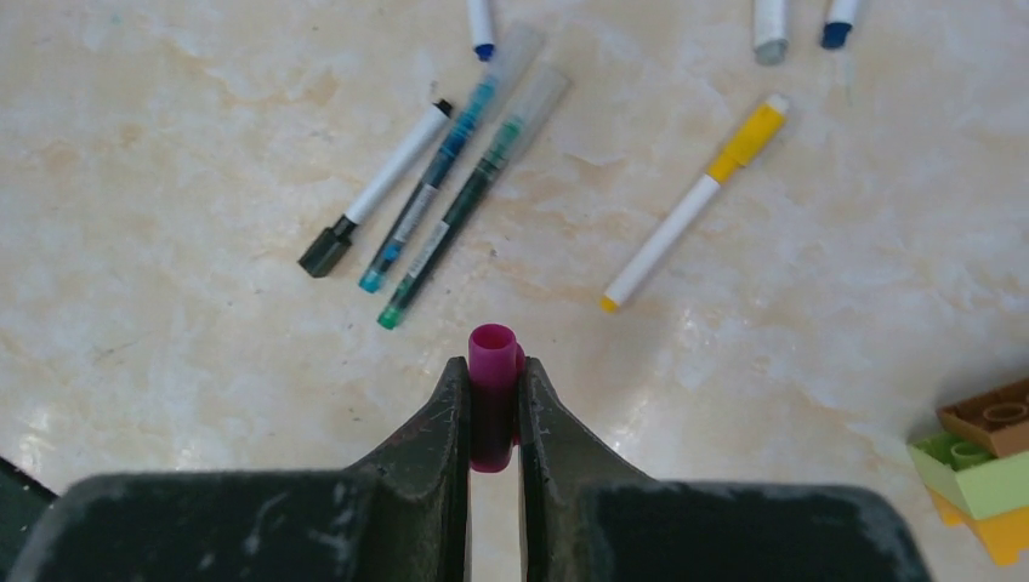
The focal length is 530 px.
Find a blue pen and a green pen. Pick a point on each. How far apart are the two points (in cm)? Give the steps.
Blue pen: pixel (519, 47), depth ≈ 23.5 cm
Green pen: pixel (530, 109), depth ≈ 23.5 cm
Gap across the image ≈ 2.9 cm
Depth gap = 23.5 − 23.5 = 0.0 cm
Distance = √(gap across the image² + depth gap²) = √(2.9² + 0.0²) = 2.9 cm
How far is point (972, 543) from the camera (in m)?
0.223
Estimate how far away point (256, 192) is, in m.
0.267
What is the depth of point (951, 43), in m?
0.210
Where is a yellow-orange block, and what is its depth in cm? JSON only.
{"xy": [1001, 530], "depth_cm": 19.3}
